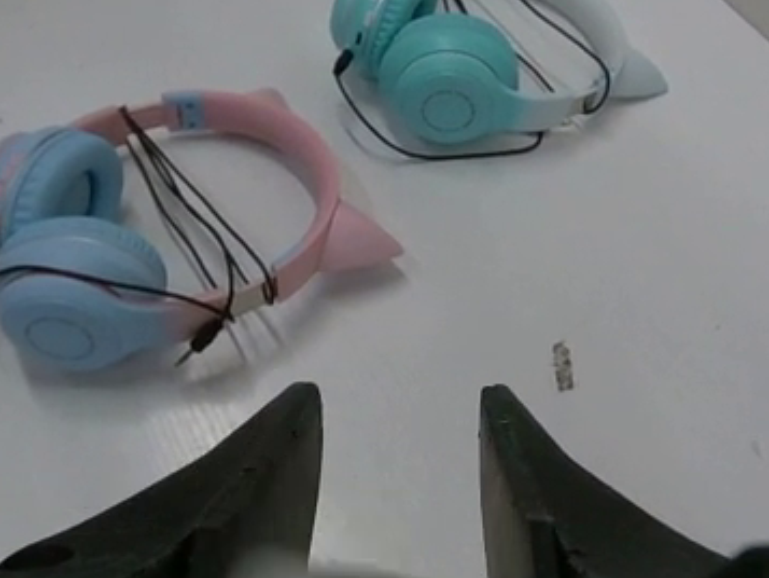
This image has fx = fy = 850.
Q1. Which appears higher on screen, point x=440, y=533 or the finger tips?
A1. The finger tips.

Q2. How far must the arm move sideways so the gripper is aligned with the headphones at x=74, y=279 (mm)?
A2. Left: 167 millimeters.

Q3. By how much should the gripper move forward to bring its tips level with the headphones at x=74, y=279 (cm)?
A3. 18.5 centimeters.

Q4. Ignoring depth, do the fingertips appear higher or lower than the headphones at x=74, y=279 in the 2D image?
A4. Lower.

